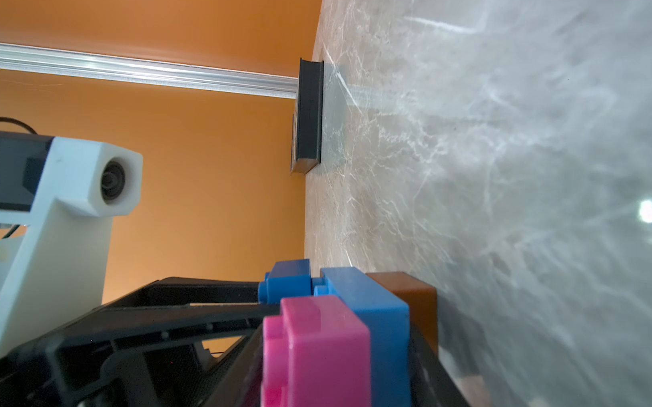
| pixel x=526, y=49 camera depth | 6.4 centimetres |
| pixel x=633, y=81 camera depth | 4.4 centimetres |
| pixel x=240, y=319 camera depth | 11.5 centimetres |
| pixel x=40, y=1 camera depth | 54.4 centimetres |
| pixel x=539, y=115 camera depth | 6.1 centimetres |
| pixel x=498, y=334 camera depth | 7.5 centimetres |
